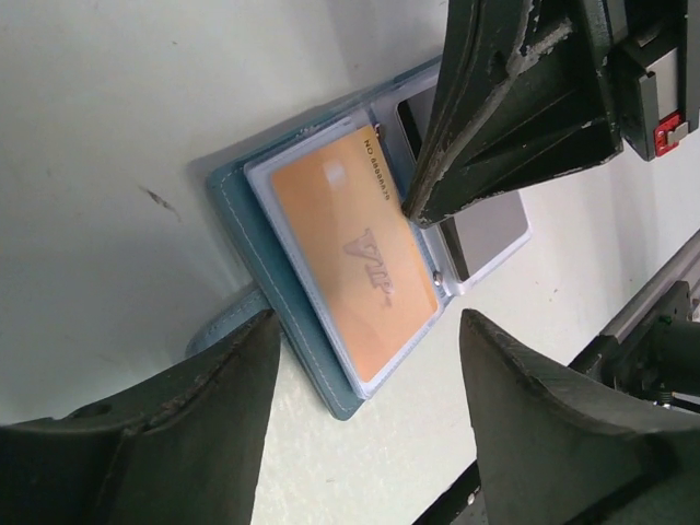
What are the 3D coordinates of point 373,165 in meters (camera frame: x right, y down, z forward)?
(0.009, -0.038, 0.183)

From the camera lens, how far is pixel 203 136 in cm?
15.0

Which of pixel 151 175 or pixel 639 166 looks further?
pixel 639 166

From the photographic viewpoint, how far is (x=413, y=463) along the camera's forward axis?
21.5cm

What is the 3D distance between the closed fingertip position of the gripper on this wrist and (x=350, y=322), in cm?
2.6

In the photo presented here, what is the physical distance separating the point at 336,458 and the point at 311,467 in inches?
0.47

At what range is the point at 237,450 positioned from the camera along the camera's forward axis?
0.348ft

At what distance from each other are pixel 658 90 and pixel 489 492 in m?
0.117

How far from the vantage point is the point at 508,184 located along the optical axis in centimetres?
17.9

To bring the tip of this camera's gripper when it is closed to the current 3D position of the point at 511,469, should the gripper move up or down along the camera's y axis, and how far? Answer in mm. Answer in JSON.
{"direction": "down", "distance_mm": 24}

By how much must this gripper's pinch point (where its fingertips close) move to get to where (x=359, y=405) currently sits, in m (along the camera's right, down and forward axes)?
(-0.002, 0.037, 0.034)

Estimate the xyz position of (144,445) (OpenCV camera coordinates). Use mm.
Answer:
(-28, 25, 65)

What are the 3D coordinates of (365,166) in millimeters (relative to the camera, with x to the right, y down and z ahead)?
(6, -37, 180)

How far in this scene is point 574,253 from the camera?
1.035ft

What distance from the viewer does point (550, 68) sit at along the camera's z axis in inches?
5.61

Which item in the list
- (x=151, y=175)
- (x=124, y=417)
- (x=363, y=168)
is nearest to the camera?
(x=124, y=417)

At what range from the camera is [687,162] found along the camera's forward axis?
1.583ft

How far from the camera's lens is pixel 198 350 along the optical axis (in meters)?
0.150

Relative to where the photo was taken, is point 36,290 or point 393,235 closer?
point 36,290

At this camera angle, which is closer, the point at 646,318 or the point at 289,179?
the point at 289,179

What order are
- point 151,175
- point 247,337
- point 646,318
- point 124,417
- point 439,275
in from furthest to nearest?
point 646,318 → point 439,275 → point 151,175 → point 247,337 → point 124,417

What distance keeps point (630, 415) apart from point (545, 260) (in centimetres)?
23.9

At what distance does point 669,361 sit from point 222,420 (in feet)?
1.321

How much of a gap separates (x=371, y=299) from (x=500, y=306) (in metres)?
0.108

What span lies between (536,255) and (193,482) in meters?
0.250

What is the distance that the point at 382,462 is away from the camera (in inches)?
7.97

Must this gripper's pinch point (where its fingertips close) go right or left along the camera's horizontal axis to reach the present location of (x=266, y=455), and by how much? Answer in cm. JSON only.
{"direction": "left", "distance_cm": 3.5}
